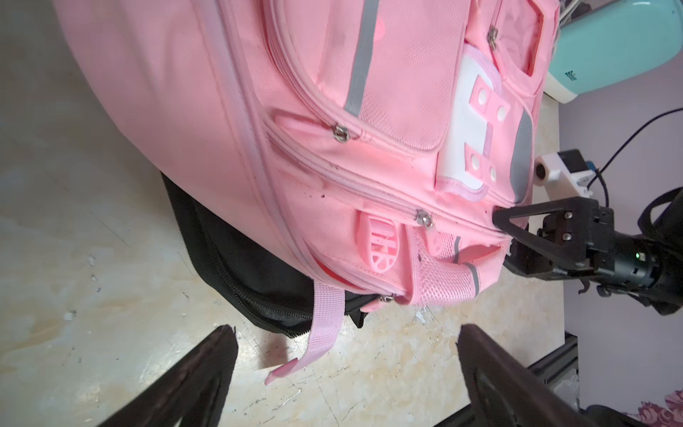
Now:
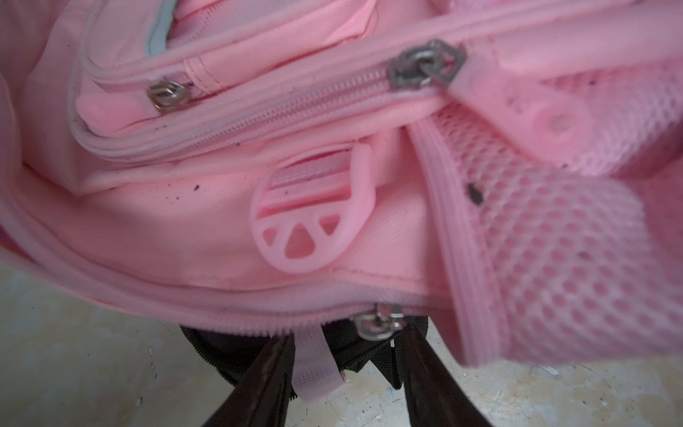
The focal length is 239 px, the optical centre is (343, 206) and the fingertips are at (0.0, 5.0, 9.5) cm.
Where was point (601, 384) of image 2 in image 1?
[440, 329]
